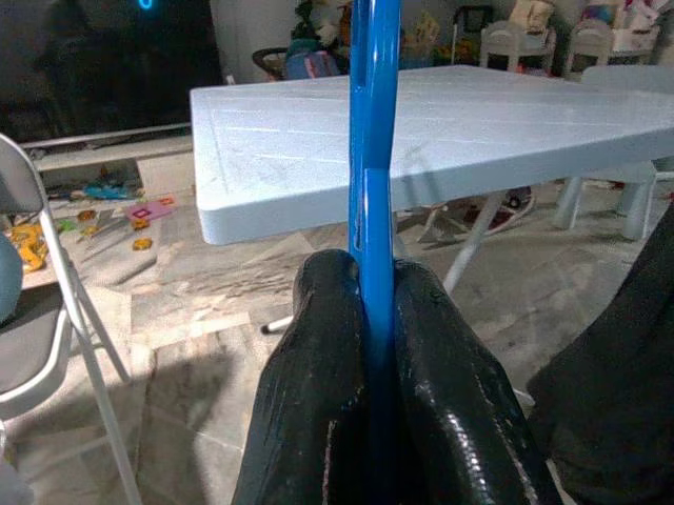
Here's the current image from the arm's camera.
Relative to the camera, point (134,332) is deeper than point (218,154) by 80.2 cm.
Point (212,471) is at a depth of 91.5 cm.
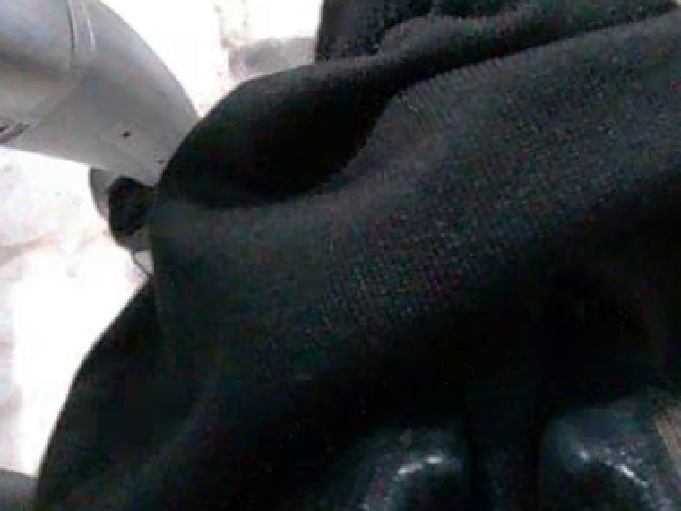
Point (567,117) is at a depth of 6.4 cm.
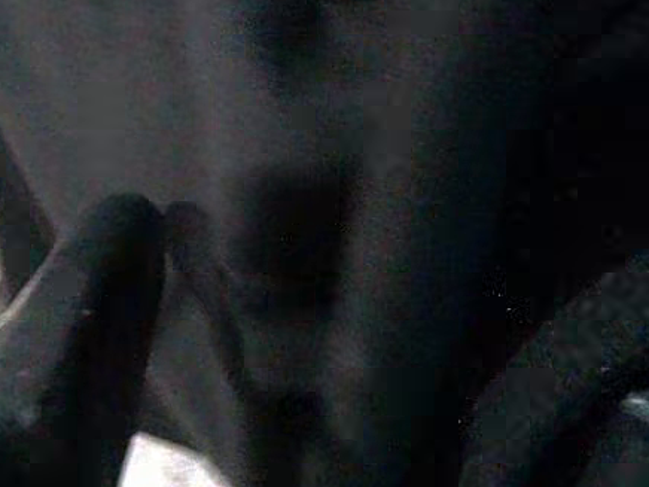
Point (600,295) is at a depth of 6.4 cm.
